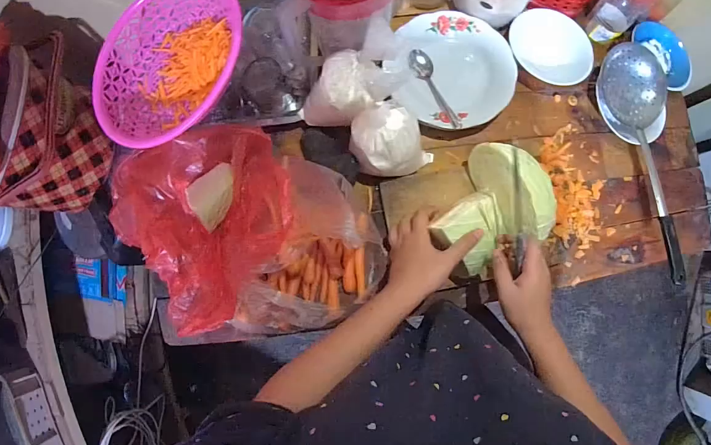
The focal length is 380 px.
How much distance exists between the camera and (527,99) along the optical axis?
0.581 meters

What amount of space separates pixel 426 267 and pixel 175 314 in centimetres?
38.3

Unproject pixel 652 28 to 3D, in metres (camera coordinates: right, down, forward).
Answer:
(0.573, -0.407, 0.519)

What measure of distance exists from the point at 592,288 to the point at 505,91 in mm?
1075

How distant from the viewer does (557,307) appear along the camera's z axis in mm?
1252

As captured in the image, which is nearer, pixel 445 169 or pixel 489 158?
pixel 489 158

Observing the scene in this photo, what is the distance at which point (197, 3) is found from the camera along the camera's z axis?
51.6 centimetres

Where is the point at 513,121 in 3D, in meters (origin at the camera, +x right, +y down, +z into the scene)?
(0.260, -0.172, 0.581)

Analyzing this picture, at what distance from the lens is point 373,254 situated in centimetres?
56.1

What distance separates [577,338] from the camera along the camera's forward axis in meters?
1.241

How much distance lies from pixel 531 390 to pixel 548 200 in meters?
0.289

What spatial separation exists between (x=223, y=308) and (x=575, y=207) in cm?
57.1

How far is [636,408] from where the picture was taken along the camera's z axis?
1.197 m

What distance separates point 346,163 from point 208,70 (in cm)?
25.8

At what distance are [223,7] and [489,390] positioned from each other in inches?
22.88

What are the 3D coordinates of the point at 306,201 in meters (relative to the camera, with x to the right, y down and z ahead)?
(-0.071, -0.030, 0.549)

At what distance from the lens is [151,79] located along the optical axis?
548mm

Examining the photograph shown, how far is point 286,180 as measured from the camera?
19.22 inches

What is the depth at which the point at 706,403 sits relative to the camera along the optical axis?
0.999m
